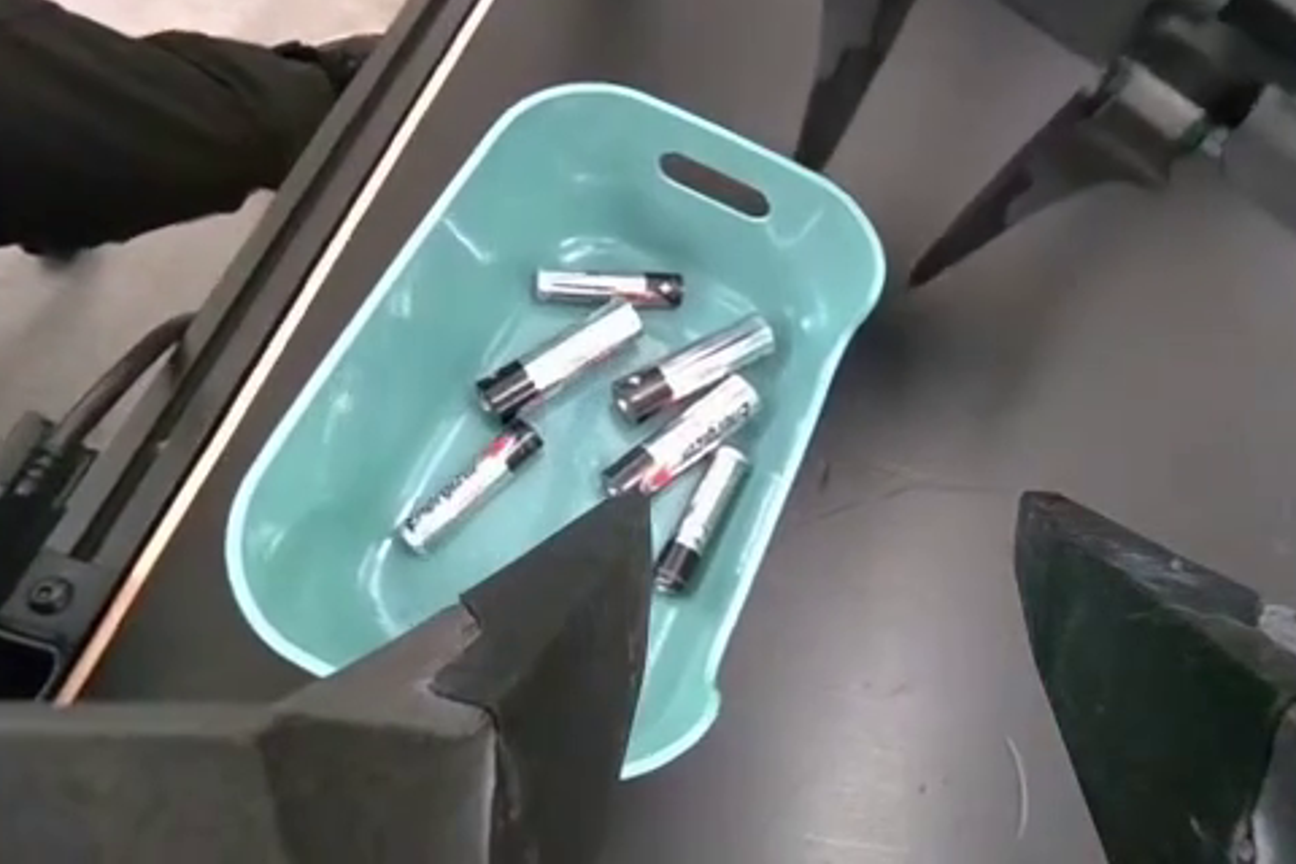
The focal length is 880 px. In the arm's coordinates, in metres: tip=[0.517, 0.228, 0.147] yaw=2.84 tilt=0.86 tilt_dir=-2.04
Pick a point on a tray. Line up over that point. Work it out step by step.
Tray: pixel (363, 571)
Going straight down, the gripper lands at: (722, 663)
Error right in the picture ≈ -0.082 m
Error up in the picture ≈ 0.024 m
Picture right, in the arm's axes = (cos(yaw), sin(yaw)) = (cos(2.84), sin(2.84)) = (-0.955, 0.297)
Picture up, in the arm's axes = (-sin(yaw), cos(yaw)) = (-0.297, -0.955)
Move = error right × picture right + error up × picture up = -0.082 × (-0.955, 0.297) + 0.024 × (-0.297, -0.955) = (0.071, -0.047) m
Target = tip + move = (0.517, 0.228) + (0.071, -0.047) = (0.588, 0.181) m
Length of the move = √(0.071² + (-0.047)²) = 0.085 m
Already lined up (within 0.02 m)? 0.085 ≥ 0.02, so no
